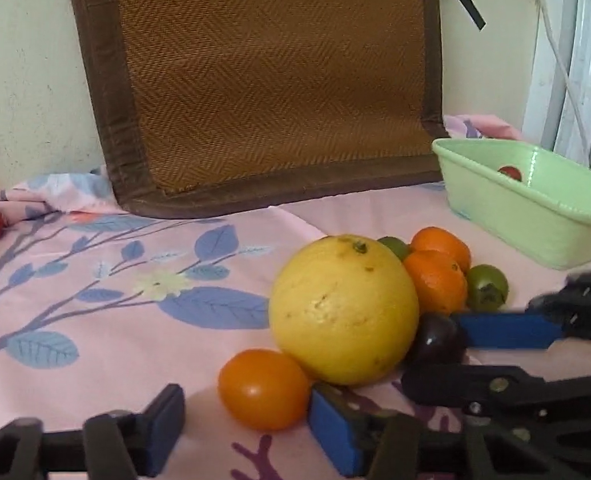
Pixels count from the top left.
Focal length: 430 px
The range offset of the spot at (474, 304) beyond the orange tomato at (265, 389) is 7.6cm.
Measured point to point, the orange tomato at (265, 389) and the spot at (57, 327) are 12.3cm apart.
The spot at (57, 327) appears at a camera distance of 19.2cm.
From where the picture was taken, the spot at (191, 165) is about 38.4cm away.
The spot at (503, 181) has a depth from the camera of 28.3cm.
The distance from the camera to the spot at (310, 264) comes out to 16.6cm.
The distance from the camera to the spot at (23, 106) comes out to 30.6cm.
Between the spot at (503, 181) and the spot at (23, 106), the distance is 39.4cm.
